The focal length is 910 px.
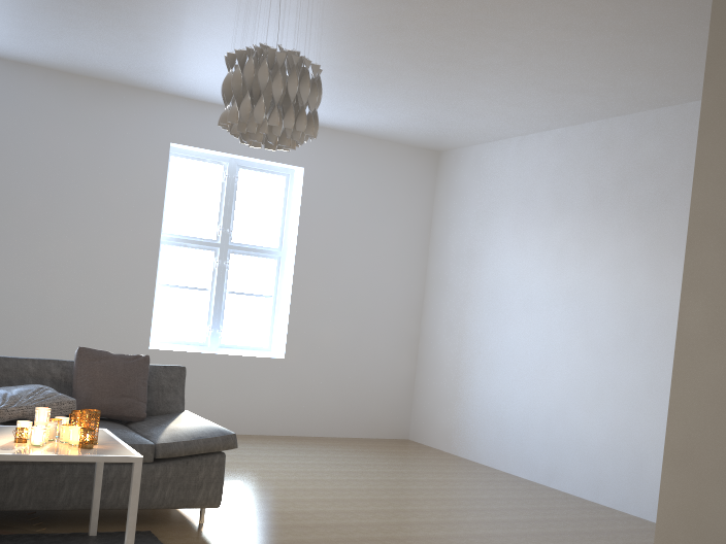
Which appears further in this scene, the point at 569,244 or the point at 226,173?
the point at 226,173

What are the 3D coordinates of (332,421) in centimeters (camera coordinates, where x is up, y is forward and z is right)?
(-138, 837, -28)

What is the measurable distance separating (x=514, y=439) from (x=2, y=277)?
418 cm

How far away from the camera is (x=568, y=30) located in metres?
4.92

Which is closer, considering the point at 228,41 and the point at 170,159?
the point at 228,41

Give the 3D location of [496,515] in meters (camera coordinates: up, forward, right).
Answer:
(-1.52, 5.59, 0.83)

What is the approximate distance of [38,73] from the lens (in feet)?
23.7

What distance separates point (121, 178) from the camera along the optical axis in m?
7.51

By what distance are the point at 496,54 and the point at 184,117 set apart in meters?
3.20

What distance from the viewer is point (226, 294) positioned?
8.15m

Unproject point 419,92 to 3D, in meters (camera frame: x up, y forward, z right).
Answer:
(1.29, 6.63, 0.41)

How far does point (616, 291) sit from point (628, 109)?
4.19 ft

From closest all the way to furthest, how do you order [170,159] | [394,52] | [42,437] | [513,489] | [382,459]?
[42,437]
[394,52]
[513,489]
[382,459]
[170,159]

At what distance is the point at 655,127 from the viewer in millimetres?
6303

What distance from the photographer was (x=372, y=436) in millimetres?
8563

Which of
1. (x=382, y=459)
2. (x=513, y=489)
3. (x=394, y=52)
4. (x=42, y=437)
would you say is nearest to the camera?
(x=42, y=437)

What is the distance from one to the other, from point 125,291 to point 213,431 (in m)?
3.11

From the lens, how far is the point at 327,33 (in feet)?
18.0

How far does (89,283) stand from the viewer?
740cm

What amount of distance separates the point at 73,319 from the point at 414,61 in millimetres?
3464

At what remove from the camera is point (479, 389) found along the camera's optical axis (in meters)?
7.80

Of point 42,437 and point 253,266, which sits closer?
point 42,437

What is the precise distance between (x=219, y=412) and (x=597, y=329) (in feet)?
10.9
